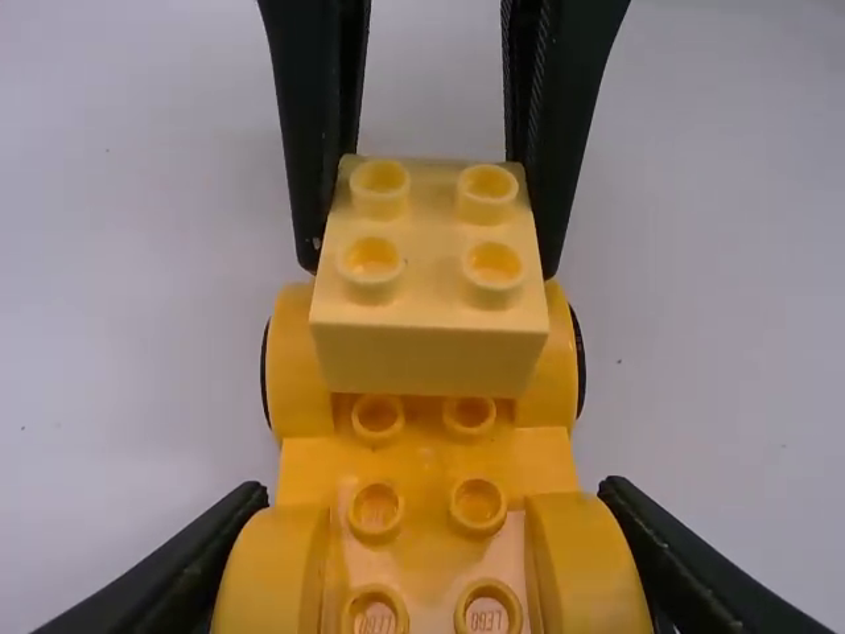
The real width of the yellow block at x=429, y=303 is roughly 0.032 m.
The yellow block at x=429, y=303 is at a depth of 0.071 m.
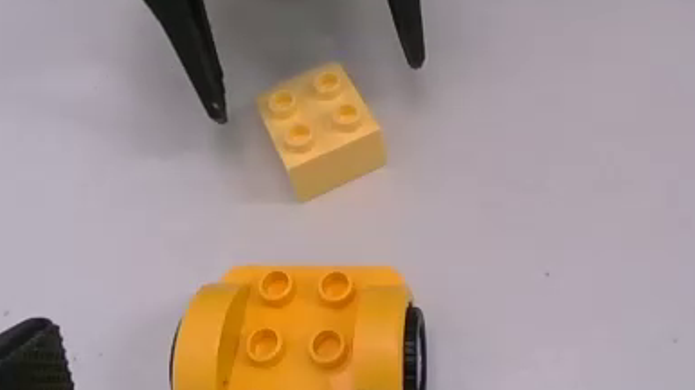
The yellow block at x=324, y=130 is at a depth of 0.226 m.
